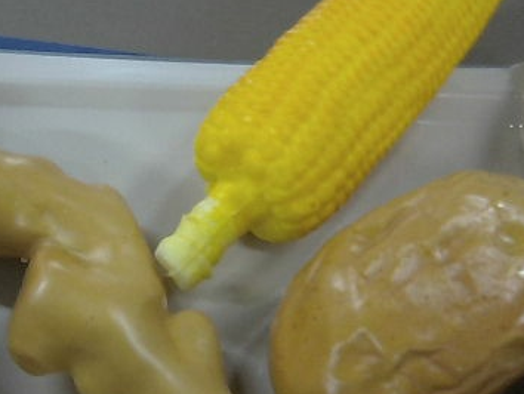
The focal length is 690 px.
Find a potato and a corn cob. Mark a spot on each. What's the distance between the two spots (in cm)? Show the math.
Potato: pixel (432, 301), depth ≈ 16.0 cm
Corn cob: pixel (287, 144), depth ≈ 20.0 cm
Gap in the image plane ≈ 4.7 cm
Depth gap = 20.0 - 16.0 = 4.0 cm
Straight-line distance = √(gap in the image plane² + depth gap²) = √(4.7² + 4.0²) = 6.2 cm
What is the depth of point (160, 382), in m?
0.176
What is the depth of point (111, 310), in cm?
18.0
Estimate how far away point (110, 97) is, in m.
0.260
